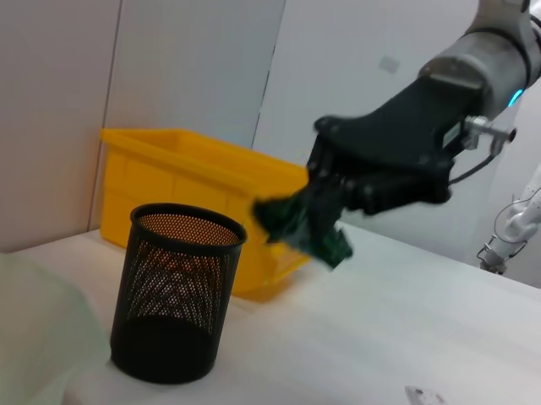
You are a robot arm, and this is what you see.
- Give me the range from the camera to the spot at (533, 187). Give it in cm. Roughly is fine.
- Somewhere near 194 cm.
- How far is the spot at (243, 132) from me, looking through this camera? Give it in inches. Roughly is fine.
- Depth: 35 in.
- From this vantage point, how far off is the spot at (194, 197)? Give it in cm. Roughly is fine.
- The spot at (194, 197) sits about 50 cm away.
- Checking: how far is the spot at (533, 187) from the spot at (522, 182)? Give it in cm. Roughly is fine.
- Around 42 cm, point to point.
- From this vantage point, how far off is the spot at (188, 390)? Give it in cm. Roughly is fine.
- Roughly 36 cm from the viewpoint.
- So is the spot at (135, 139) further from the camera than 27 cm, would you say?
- yes
